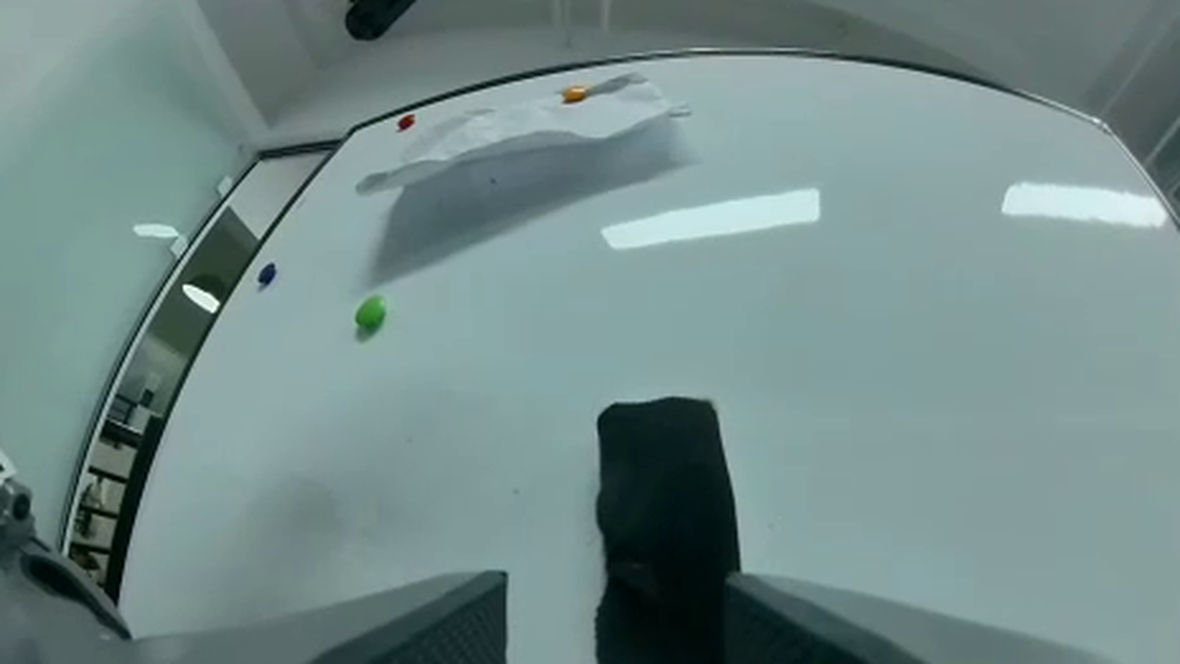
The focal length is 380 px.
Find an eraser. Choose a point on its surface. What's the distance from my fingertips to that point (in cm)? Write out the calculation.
Where the fingertips would meet: pixel (582, 566), depth ≈ 10.7 cm
Eraser: pixel (659, 530), depth ≈ 13.8 cm
Forward = object depth - fingertip depth = 13.8 - 10.7 = 3.1 cm
Right of the fingertips ≈ 2.7 cm
Down from the fingertips ≈ 0.1 cm
Straight-line distance = √(forward² + right² + down²) = √(3.1² + 2.7² + 0.1²) = 4.1 cm
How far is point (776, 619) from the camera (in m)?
0.079
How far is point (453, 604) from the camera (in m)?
0.073
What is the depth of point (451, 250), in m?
0.303
